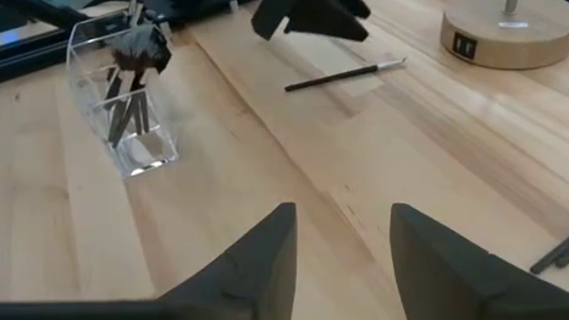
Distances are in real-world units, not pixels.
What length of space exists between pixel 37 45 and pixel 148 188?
1.252 ft

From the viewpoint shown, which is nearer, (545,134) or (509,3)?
(545,134)

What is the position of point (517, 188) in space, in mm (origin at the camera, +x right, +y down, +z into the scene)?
(182, 23, 299)

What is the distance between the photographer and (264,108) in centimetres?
42.1

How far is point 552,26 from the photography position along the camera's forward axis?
398 millimetres

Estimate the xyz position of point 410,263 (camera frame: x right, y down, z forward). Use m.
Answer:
(0.029, 0.023, 0.089)

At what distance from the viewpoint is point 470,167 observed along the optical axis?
12.64 inches

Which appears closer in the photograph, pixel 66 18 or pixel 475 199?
pixel 475 199

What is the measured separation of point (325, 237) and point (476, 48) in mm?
277

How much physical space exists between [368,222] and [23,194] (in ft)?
1.02

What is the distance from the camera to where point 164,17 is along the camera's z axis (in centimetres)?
58.5

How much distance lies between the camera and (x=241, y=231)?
310 millimetres

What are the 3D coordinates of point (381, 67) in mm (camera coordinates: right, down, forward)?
(111, -105, 443)

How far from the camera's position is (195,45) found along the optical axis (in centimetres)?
54.7

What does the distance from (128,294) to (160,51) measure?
0.17 meters

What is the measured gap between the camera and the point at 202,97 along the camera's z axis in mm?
453

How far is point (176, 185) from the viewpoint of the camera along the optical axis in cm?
35.8

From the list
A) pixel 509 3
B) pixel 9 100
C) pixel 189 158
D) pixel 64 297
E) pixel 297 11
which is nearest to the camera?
pixel 64 297

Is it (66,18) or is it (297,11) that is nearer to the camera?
(297,11)

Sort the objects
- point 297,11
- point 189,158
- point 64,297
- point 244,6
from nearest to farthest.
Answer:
1. point 64,297
2. point 297,11
3. point 189,158
4. point 244,6

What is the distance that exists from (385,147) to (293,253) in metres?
0.28

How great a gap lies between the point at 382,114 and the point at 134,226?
246 mm

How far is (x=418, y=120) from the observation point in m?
0.37
